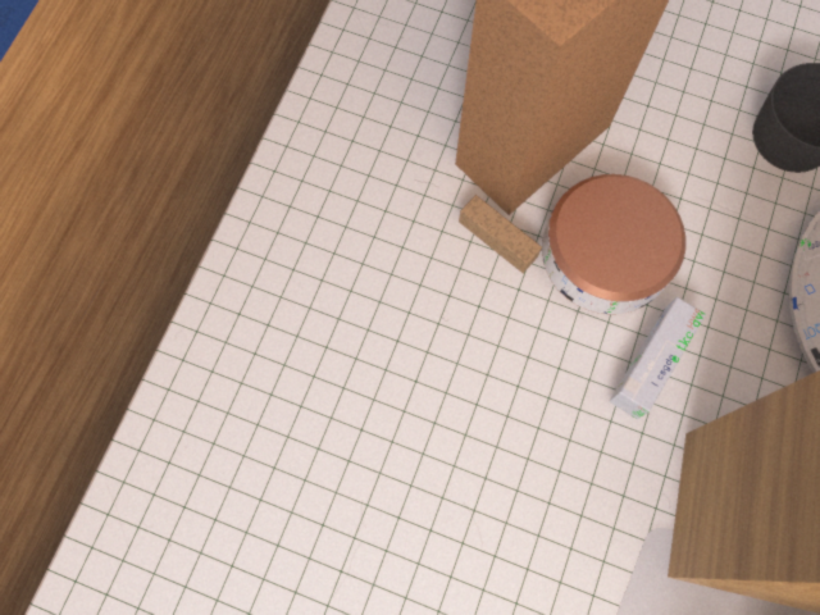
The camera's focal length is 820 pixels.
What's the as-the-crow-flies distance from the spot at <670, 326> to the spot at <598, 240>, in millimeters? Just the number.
67
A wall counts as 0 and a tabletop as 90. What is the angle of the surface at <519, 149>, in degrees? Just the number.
0
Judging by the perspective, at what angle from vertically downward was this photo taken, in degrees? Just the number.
18
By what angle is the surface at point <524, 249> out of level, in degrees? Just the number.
1
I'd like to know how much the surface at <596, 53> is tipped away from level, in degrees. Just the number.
90
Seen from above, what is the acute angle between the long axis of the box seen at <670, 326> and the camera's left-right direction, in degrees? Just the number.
56
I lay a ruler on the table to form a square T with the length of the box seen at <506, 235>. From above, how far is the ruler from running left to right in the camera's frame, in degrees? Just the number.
50
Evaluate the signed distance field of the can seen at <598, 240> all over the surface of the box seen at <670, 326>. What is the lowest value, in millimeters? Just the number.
9
